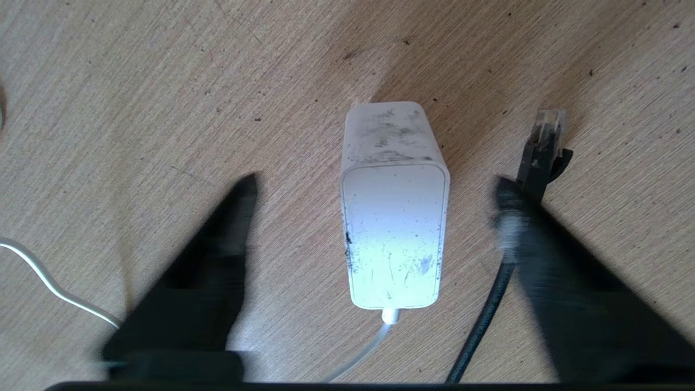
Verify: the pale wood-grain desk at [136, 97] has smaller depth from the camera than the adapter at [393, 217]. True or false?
False
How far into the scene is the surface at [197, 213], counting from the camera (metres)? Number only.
0.155
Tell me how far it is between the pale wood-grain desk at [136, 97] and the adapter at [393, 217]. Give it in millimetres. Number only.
125
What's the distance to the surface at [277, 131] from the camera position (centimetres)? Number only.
14.2
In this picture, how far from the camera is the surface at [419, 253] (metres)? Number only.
0.082
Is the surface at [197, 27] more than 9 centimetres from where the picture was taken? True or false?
True
